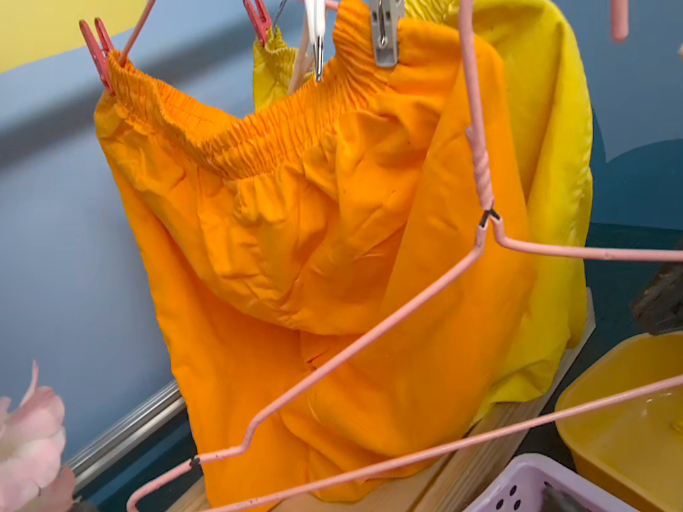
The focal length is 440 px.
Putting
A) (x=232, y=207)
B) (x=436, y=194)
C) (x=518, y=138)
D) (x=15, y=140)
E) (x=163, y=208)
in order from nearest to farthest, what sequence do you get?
(x=436, y=194)
(x=518, y=138)
(x=232, y=207)
(x=163, y=208)
(x=15, y=140)

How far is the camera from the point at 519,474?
1.047ft

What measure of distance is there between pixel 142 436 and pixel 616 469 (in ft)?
1.676

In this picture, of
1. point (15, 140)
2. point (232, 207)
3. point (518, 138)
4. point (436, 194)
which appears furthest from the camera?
point (15, 140)

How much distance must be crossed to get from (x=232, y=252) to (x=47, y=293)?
30.0 cm

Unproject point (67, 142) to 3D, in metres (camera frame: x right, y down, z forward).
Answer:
(-0.313, -0.121, 0.479)

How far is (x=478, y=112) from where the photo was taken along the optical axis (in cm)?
16.1

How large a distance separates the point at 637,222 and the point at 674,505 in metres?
0.477

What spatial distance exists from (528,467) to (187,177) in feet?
1.108

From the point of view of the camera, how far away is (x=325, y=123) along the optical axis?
0.270 meters

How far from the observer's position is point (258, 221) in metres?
0.318

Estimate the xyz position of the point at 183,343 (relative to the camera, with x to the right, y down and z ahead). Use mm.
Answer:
(-156, 80, 420)

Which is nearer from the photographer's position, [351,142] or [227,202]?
[351,142]

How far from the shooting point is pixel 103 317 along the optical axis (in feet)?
1.760

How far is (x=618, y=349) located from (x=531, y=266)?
20.1 centimetres

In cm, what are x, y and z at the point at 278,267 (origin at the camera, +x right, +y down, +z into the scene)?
(-5.0, 0.9, 33.6)

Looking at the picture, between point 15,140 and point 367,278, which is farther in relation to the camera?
point 15,140

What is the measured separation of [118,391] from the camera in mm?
562

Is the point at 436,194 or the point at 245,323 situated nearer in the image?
the point at 436,194

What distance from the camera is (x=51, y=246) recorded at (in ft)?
1.601

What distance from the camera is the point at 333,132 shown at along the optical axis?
26.3 cm

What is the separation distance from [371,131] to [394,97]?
0.024 m

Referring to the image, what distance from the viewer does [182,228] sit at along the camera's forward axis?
37.0cm
